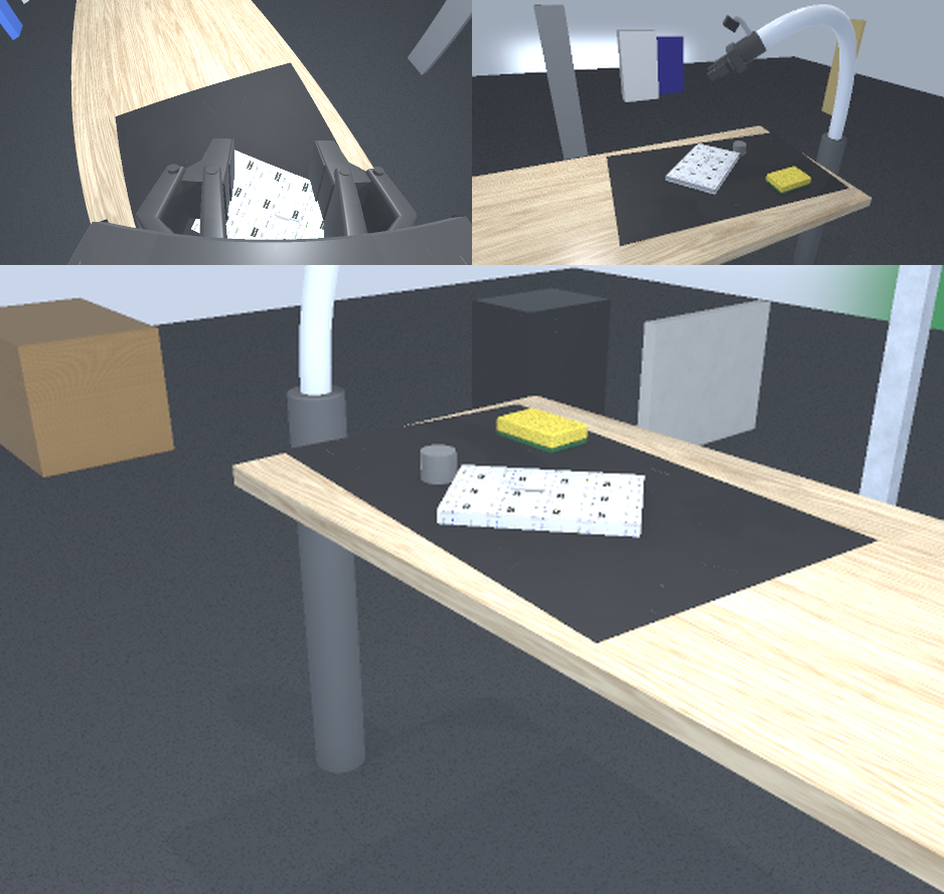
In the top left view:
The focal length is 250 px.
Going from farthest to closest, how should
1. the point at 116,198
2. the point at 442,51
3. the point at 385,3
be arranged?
the point at 385,3
the point at 442,51
the point at 116,198

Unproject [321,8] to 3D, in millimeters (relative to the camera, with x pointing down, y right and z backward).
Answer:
(-933, 636, -1621)

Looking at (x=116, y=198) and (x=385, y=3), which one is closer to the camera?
(x=116, y=198)

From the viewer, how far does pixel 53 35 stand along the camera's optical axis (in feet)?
5.239

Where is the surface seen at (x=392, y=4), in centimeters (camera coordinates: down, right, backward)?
(-115.0, 140.8, -170.5)

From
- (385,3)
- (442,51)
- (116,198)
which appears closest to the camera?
(116,198)

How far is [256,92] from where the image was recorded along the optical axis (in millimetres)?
503

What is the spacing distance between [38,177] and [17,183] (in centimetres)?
19.5

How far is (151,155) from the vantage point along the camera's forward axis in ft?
1.469

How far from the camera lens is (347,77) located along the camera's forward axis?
4.403 ft

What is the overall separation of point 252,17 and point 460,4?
1296mm

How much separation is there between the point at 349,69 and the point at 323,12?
1.836 feet

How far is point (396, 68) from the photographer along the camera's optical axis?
4.521 ft

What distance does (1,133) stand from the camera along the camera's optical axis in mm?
1220

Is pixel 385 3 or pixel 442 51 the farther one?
pixel 385 3

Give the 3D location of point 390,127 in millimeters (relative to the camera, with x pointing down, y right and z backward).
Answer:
(-15, 864, -1198)

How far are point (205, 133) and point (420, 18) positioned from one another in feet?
7.653

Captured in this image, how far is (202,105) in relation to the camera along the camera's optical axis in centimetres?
49.1

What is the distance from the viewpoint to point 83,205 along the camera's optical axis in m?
1.053

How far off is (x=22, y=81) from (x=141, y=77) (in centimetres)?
171.4

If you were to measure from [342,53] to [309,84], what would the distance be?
1125 millimetres

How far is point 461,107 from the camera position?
124.8 centimetres
